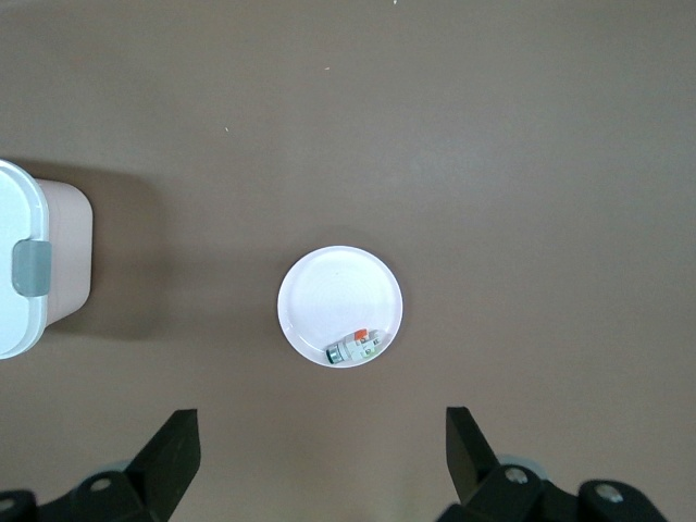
<question>Estimate the camera's range to the point at (152, 369). [mm] Number only.</question>
<answer>656</answer>
<question>Determine whether the point at (71, 160) is located at a distance greater than 270mm from the camera.</question>
<answer>Yep.</answer>
<question>Estimate the camera's range to the point at (633, 335). [mm] Number only.</question>
<answer>632</answer>
<question>Along the viewing direction, how far away is the point at (538, 170), in mm? Number only.</question>
<answer>603</answer>
